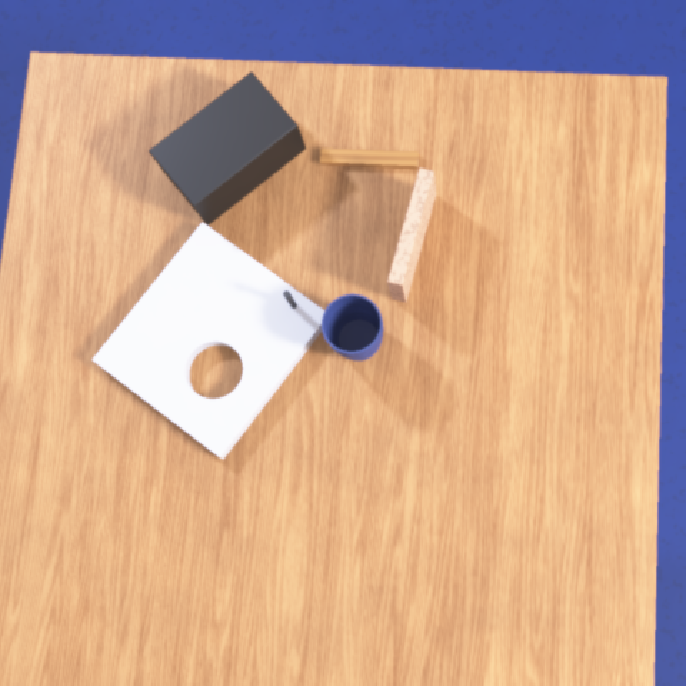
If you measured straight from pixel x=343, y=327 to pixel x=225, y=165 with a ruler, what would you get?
16.2 centimetres.

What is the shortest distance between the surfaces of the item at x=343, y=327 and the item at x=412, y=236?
2.0 centimetres.

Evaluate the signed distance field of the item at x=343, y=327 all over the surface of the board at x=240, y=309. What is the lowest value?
0.9 centimetres.

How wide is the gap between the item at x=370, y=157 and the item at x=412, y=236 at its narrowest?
2.0 centimetres.

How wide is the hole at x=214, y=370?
4.8 centimetres.

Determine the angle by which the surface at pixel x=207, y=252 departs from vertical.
90 degrees.

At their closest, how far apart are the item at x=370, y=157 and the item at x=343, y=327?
12.9 centimetres.

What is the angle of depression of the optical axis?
76 degrees.

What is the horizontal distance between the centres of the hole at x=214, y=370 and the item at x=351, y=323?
11.9 centimetres.

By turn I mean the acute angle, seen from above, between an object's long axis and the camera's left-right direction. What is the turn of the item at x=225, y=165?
39 degrees.

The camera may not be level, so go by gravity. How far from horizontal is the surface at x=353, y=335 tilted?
0 degrees.

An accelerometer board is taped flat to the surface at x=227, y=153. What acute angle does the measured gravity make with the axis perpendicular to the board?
0 degrees.

